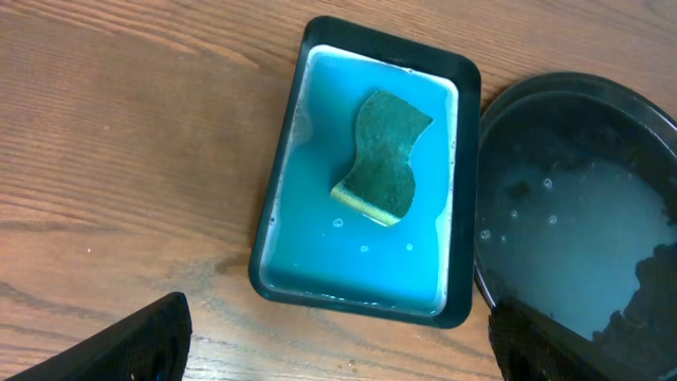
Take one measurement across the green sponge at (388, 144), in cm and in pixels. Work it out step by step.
Real span: about 11.8 cm
Opposite edges: (365, 214), (404, 100)
Span in pixels = sqrt((404 - 365)^2 + (214 - 100)^2) = 120 px
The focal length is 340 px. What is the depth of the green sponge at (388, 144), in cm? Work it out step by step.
Depth = focal length * real span / span in pixels = 340 * 11.8 / 120 = 33.4 cm
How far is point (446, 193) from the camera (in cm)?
34.9
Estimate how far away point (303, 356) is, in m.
0.286
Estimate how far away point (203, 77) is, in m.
0.334
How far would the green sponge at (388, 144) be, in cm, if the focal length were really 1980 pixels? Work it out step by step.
Depth = focal length * real span / span in pixels = 1980 * 11.8 / 120 = 194.7 cm
